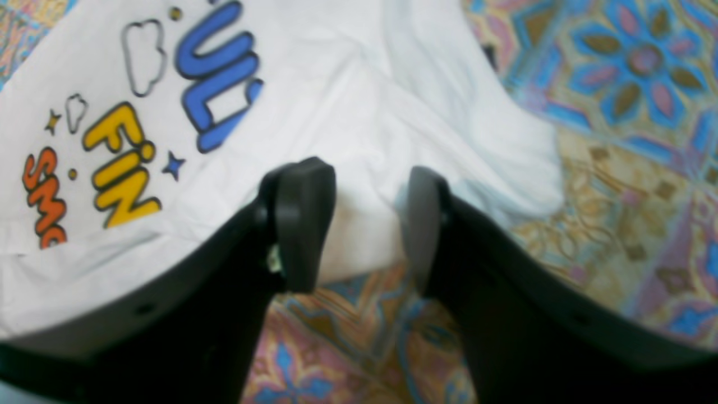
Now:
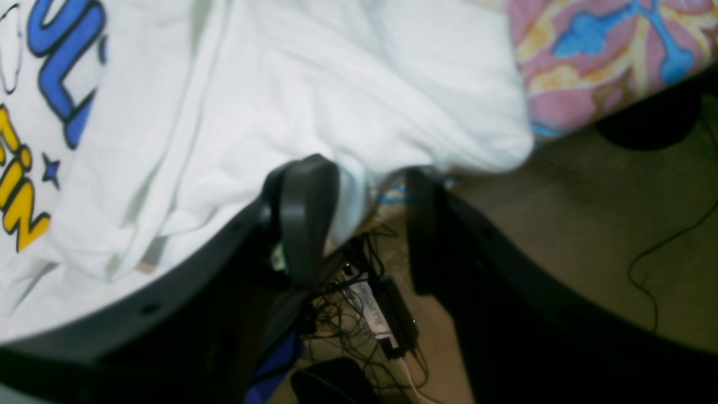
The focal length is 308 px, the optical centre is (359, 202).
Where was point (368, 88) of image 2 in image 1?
hidden
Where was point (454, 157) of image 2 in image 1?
moved
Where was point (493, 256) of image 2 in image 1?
on the gripper
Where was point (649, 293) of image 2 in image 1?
out of view
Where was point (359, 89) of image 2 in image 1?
hidden
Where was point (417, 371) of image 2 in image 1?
out of view
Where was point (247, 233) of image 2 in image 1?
on the gripper
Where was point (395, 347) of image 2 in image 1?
out of view
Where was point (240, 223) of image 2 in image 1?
on the gripper
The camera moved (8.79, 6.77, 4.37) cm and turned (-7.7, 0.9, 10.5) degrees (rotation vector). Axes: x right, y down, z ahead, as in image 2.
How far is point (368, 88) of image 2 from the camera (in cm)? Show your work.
Same point in image 1: hidden, so can't triangulate
Depth ≈ 11.2 cm
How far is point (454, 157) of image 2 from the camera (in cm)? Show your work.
Same point in image 1: it moved, so can't triangulate
Depth ≈ 10.8 cm
